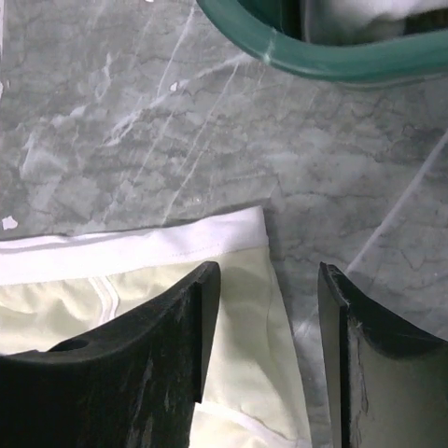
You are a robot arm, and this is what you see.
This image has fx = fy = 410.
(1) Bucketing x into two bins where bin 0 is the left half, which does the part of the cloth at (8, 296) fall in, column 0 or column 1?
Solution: column 0
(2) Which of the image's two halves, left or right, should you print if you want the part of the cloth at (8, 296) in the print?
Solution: left
